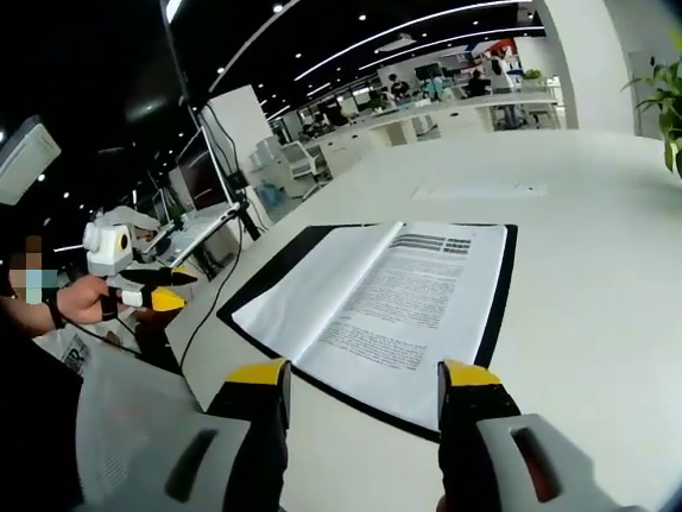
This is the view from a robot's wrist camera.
In this image, the depth of the point at (358, 386) is roughly 219 mm.
The point at (385, 157) has a depth from the camera of 979 mm.
As the crow flies, the point at (244, 158) to the point at (504, 162) is 4334 mm.
The range from the camera to the point at (504, 162) is 517 mm.
The distance of the point at (399, 290) from the point at (194, 178) is about 755 mm.
